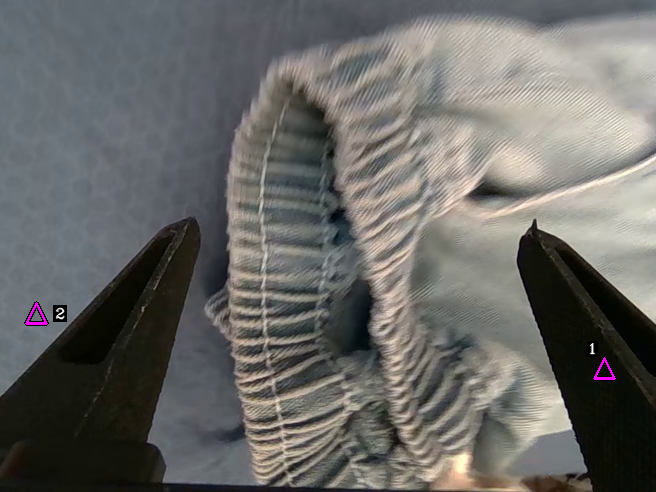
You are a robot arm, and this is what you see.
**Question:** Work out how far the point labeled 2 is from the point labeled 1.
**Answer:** about 7.0 inches

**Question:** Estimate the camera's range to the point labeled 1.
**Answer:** about 3.3 inches

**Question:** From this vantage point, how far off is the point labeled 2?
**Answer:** about 6.3 inches

